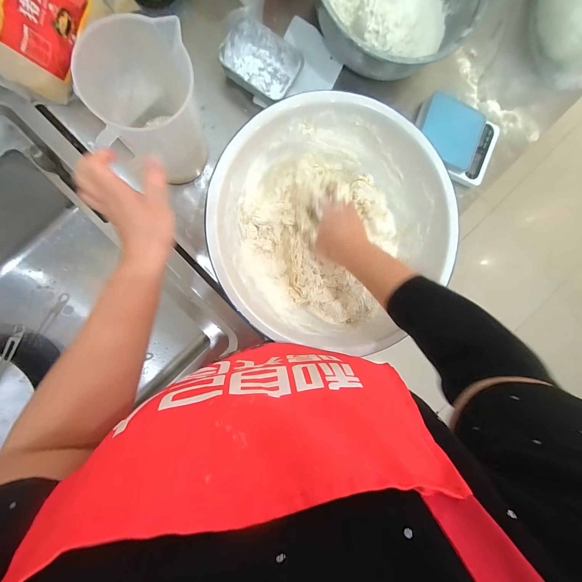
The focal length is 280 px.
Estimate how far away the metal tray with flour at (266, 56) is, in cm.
52.1
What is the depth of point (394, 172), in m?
0.420
